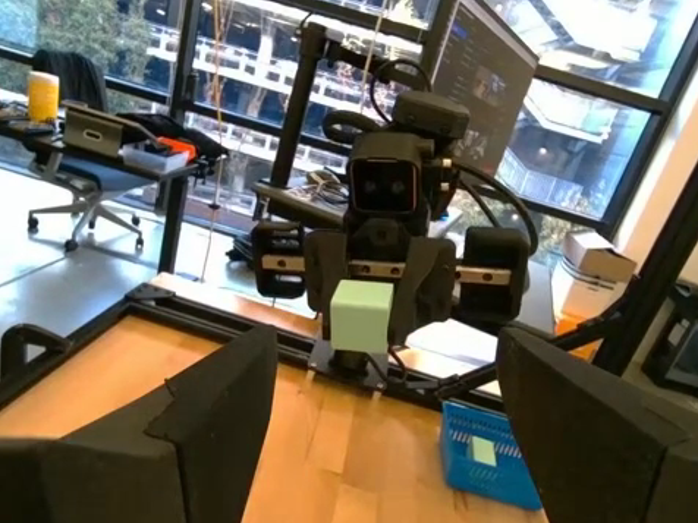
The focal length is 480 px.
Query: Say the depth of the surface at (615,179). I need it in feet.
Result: roughly 11.2 feet
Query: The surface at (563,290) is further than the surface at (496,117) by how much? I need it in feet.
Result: roughly 6.8 feet
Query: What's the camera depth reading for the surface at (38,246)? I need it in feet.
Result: roughly 8.9 feet
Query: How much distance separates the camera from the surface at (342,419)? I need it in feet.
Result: roughly 2.2 feet
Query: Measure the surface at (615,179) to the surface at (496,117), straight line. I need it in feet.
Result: roughly 8.7 feet
